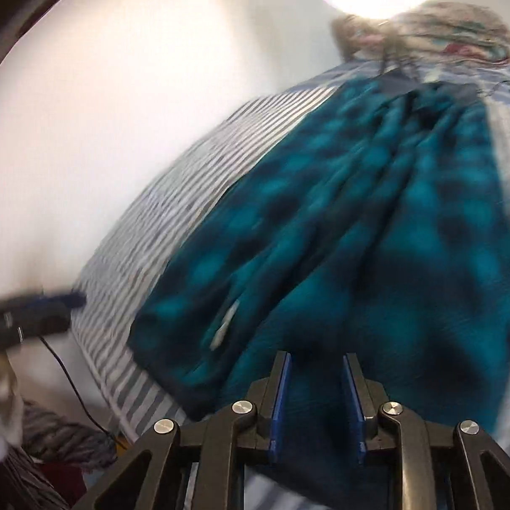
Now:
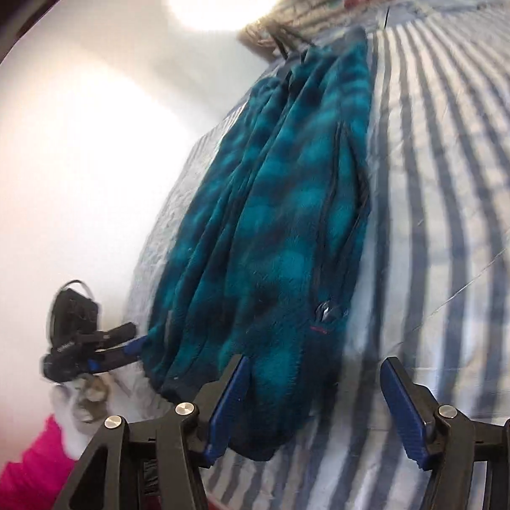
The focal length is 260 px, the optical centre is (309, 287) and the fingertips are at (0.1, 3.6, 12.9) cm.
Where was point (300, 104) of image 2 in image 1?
[438, 140]
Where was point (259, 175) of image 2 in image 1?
[410, 195]
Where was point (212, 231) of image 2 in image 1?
[318, 222]
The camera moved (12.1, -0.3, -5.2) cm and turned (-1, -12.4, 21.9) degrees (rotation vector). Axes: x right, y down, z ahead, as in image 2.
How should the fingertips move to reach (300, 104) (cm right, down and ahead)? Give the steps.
Match in image 1: (438, 140)
Lens distortion: too large to triangulate
Estimated depth ≈ 23.9 cm
Right of the camera ≈ -1.0 cm
Down from the camera ≈ -20.7 cm
Offset = (right, down, depth) − fingertips = (-1.0, -20.7, 23.9) − (0.1, 3.6, 12.9) = (-1.1, -24.3, 11.0) cm
Between the fingers? no
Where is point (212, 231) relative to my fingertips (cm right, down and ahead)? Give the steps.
Match in image 1: (318, 222)
Lens distortion: small
With the camera's turn undone = (318, 222) rotated by (1, 12.4, -21.9) degrees = (348, 206)
Parallax in x = 348 − 212 = 136 px
Pixels from centre = 348 − 309 = 39 px
Depth = (focal length × move right − pixels from centre × move ahead) ÷ parallax = (260 × 12.1 − 39 × (-5.2)) ÷ 136 = (3146 − (-202.8)) ÷ 136 = 3348.8 ÷ 136 = 24.6 cm
Right of the camera ≈ -9.8 cm
Down from the camera ≈ -5.7 cm
Offset = (right, down, depth) − fingertips = (-9.8, -5.7, 24.6) − (0.1, 3.6, 12.9) = (-9.9, -9.3, 11.7) cm
Between the fingers? no
